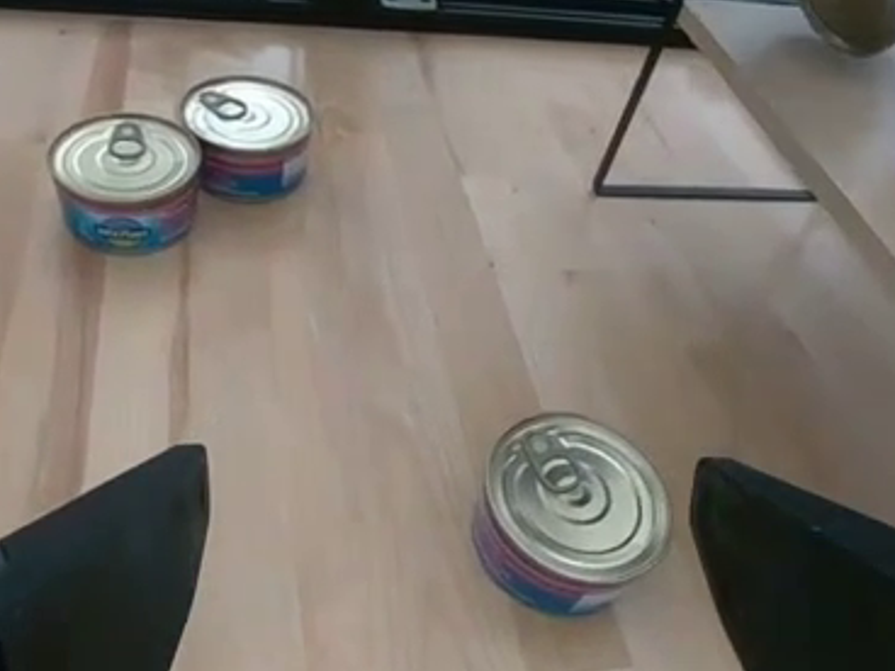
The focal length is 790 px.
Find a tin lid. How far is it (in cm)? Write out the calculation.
Location: (125, 156)
Endpoints: (49, 159), (198, 159)
Apparent span = 198 − 49 = 149 px
Real span ≈ 8.3 cm
Distance from the camera = focal length × real span / apparent span = 790 × 8.3 / 149 = 44.0 cm
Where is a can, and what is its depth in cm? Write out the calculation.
Location: (572, 502)
Endpoints: (542, 608), (602, 426)
Apparent span = √((602 − 542)² + (608 − 426)²) = 192 px
Real span ≈ 8.9 cm
Distance from the camera = focal length × real span / apparent span = 790 × 8.9 / 192 = 36.6 cm
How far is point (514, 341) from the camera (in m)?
0.463
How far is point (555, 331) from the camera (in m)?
0.475
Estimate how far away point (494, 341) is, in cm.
46.1
